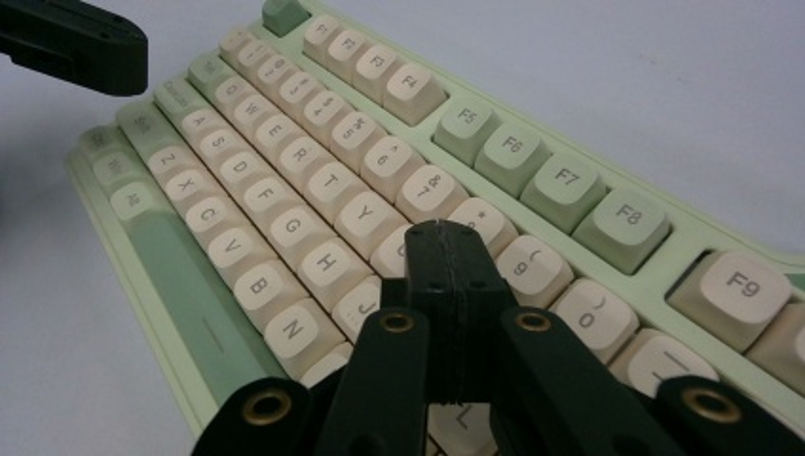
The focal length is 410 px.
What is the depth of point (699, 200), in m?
0.147
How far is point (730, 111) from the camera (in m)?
0.166
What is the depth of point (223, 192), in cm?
15.2
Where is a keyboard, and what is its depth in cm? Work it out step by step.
Position in the image: (259, 177)
Edges: (90, 216), (708, 218)
Size in the image = √((708 - 90)² + (218 - 216)²) = 618 px
Actual size ≈ 21.4 cm
Depth = focal length × actual size / size in the image = 410 × 21.4 / 618 = 14.2 cm
